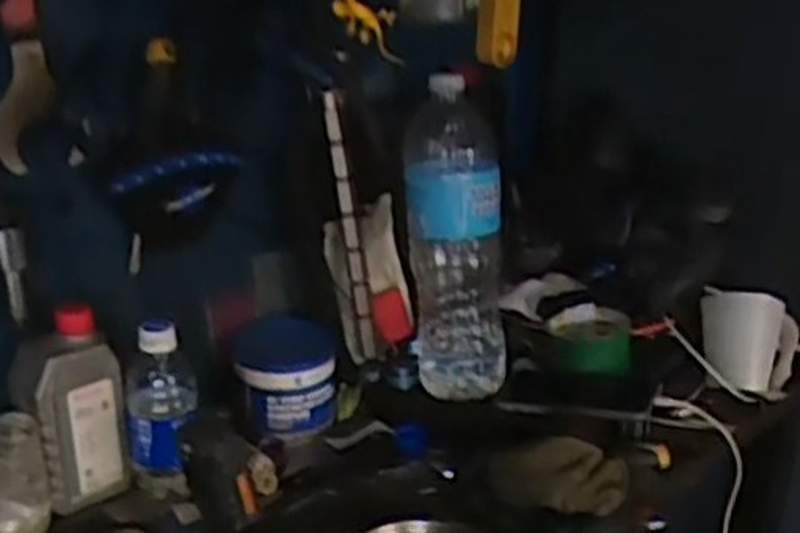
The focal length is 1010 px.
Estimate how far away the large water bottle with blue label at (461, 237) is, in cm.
98.8
